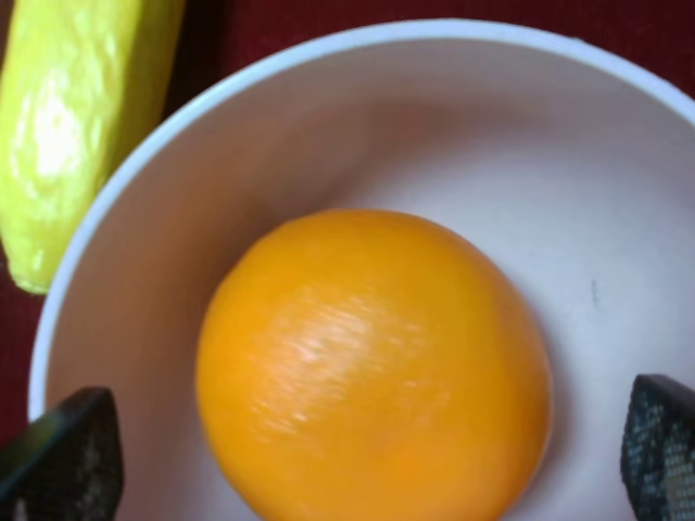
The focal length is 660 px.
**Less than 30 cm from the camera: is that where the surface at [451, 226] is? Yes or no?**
Yes

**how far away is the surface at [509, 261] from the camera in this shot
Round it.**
19 cm

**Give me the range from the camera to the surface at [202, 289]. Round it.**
16 cm

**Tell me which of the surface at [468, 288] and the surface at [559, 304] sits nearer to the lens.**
The surface at [468, 288]

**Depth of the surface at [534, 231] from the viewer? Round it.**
19 cm

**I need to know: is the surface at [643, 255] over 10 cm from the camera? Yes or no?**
Yes

